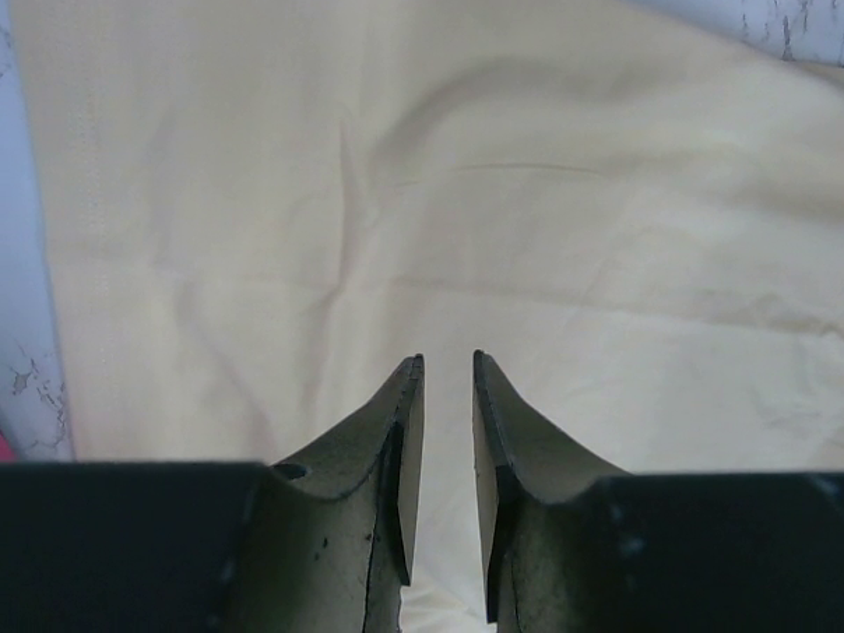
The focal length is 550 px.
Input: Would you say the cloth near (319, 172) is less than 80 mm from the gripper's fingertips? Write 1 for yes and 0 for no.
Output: 0
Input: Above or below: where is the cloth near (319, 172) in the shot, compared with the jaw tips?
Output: above
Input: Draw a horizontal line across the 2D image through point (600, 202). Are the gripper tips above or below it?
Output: below
